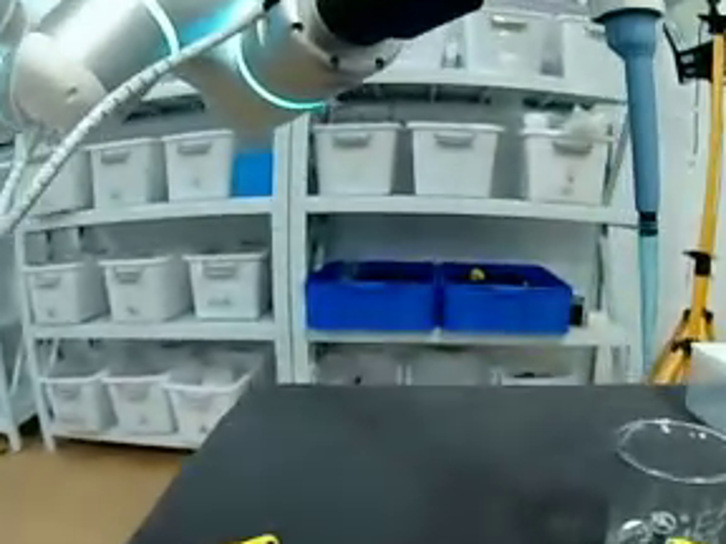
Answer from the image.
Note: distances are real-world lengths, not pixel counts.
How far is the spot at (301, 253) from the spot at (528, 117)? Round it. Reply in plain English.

Close to 0.8 m.

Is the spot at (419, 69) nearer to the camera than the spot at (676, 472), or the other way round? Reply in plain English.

The spot at (676, 472), it seems.

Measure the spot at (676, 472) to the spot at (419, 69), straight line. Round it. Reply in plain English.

Just about 1.6 m.

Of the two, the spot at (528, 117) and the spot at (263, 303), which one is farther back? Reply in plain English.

The spot at (263, 303) sits farther back.

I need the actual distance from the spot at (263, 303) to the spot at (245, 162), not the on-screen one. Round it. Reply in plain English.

I get 0.5 m.

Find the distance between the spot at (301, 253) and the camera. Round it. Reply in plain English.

Maybe 1.7 m.

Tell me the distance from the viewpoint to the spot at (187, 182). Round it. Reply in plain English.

Looks like 1.8 m.

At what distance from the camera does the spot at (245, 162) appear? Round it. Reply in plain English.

1.8 m.

